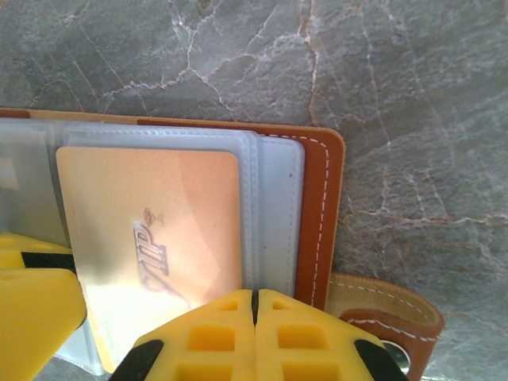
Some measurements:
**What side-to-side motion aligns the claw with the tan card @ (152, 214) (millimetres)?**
30 left

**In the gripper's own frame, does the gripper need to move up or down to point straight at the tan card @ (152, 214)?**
up

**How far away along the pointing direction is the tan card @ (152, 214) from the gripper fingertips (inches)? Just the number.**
0.3

